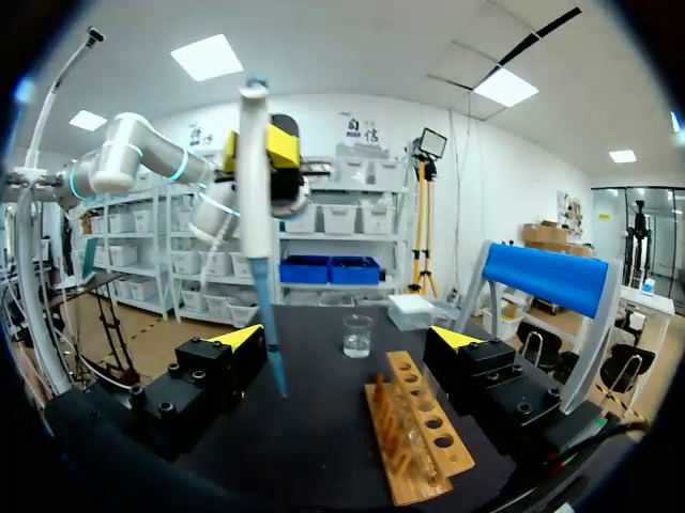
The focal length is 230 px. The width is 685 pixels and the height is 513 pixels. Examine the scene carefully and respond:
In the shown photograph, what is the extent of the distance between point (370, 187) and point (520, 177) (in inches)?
102.72

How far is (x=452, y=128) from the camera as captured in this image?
2.386m

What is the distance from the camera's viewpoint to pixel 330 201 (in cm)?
224.0

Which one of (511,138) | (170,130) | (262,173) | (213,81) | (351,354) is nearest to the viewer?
(262,173)

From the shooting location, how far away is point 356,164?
184.6 centimetres

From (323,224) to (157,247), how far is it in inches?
69.92

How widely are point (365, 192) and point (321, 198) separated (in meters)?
0.444

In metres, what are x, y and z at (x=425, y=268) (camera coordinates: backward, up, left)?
(-2.128, -0.184, -0.769)

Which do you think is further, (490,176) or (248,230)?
(490,176)

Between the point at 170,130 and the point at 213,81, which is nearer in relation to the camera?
the point at 213,81

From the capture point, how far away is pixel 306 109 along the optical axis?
2.216 m

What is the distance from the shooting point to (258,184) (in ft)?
0.458

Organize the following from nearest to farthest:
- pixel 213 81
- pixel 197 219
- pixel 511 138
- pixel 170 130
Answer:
pixel 197 219 → pixel 213 81 → pixel 170 130 → pixel 511 138

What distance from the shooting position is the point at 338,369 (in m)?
0.420

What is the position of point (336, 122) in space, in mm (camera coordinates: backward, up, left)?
(-2267, 1446, 120)

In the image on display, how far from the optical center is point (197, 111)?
6.764 ft

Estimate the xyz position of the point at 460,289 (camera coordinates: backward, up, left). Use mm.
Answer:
(-2623, -503, -1462)

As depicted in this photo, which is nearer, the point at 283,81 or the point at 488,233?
the point at 283,81

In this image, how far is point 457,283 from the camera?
2570 mm

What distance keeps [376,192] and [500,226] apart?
75.08 inches

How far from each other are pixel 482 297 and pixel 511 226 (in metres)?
1.120

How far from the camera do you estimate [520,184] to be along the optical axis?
256.9 centimetres

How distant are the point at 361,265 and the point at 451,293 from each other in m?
1.252
